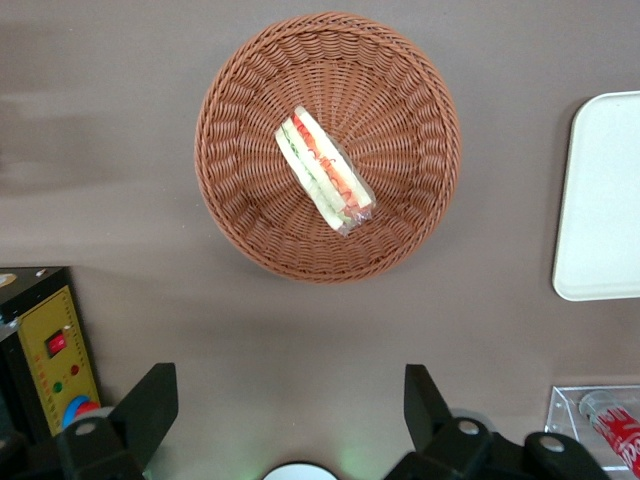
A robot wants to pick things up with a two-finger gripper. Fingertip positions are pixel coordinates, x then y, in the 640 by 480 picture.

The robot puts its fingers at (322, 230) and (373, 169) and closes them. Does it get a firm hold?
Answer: Yes

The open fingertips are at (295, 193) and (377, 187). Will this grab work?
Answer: Yes

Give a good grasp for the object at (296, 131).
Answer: [[305, 213], [361, 155]]

